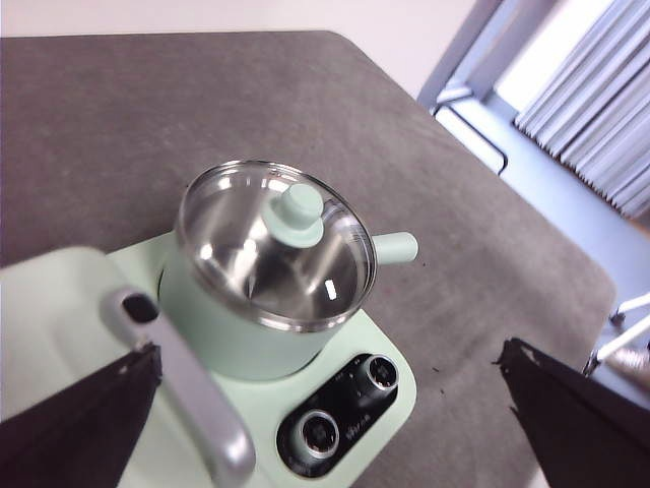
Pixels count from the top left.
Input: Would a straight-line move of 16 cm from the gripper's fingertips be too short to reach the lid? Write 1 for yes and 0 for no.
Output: 1
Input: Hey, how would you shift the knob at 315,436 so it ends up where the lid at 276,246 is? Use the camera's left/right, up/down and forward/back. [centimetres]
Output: left: 2.8 cm, then up: 13.9 cm, then back: 0.5 cm
